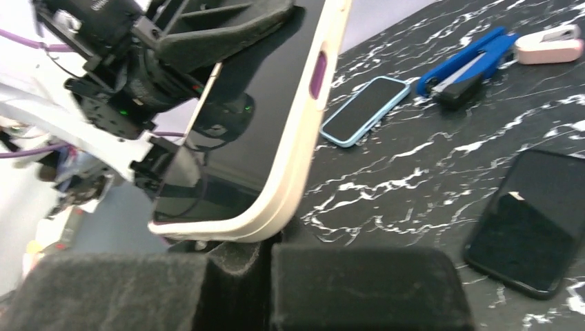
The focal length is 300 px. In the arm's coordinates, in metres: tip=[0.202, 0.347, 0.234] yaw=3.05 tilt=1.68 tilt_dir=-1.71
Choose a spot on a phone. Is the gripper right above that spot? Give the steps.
Phone: at (364, 109)
Where the gripper would land: (277, 203)
Offset right in the picture ≈ 0.049 m
Offset up in the picture ≈ 0.320 m
Picture right, in the arm's axes = (cos(yaw), sin(yaw)) = (cos(3.05), sin(3.05)) = (-0.996, 0.091)
Picture up, in the arm's axes = (-sin(yaw), cos(yaw)) = (-0.091, -0.996)
Move = offset right × picture right + offset up × picture up = 0.049 × (-0.996, 0.091) + 0.320 × (-0.091, -0.996) = (-0.078, -0.314) m
Target = tip + move = (0.202, 0.347) + (-0.078, -0.314) = (0.124, 0.033) m
Length of the move = √((-0.078)² + (-0.314)²) = 0.324 m
Lined up (within 0.02 m)? 0.324 ≥ 0.02, so no
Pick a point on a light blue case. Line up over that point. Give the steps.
Light blue case: at (401, 96)
Where the gripper would land: (277, 203)
Offset right in the picture ≈ 0.109 m
Offset up in the picture ≈ 0.322 m
Picture right, in the arm's axes = (cos(yaw), sin(yaw)) = (cos(3.05), sin(3.05)) = (-0.996, 0.091)
Picture up, in the arm's axes = (-sin(yaw), cos(yaw)) = (-0.091, -0.996)
Move = offset right × picture right + offset up × picture up = 0.109 × (-0.996, 0.091) + 0.322 × (-0.091, -0.996) = (-0.138, -0.311) m
Target = tip + move = (0.202, 0.347) + (-0.138, -0.311) = (0.064, 0.036) m
Length of the move = √((-0.138)² + (-0.311)²) = 0.340 m
Already lined up (within 0.02 m)? 0.340 ≥ 0.02, so no
